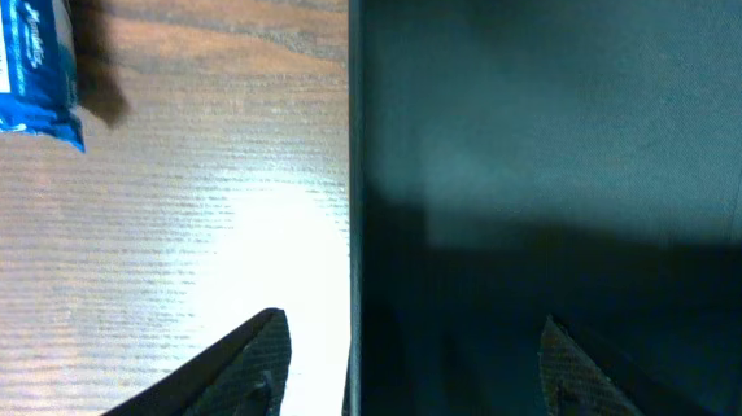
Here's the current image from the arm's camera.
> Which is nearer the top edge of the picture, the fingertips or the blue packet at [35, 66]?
the blue packet at [35, 66]
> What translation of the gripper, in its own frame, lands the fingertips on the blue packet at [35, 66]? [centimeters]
left by 12.2 centimeters, then up by 4.6 centimeters, then forward by 6.8 centimeters
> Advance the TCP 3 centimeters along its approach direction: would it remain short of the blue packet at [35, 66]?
yes
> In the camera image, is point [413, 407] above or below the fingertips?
below
